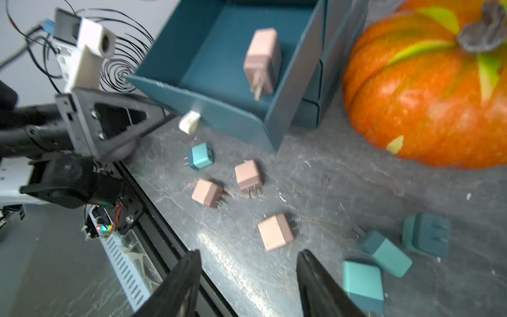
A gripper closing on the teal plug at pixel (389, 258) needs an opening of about 0.03 m.
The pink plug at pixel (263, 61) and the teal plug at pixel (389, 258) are 0.25 m apart.
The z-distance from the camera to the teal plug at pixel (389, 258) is 0.21 m.
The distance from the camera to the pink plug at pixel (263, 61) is 0.17 m.
